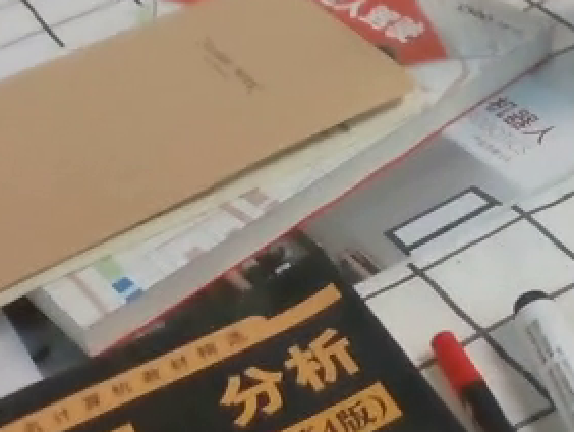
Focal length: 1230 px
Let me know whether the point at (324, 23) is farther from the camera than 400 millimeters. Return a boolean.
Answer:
true
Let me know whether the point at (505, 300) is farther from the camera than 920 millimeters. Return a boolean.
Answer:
false
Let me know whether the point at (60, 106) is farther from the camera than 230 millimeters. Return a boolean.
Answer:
true
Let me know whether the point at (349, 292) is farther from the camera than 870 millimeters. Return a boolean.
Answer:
false
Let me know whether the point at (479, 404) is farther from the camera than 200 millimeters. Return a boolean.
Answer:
true
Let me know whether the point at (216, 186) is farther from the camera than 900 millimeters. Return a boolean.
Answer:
false
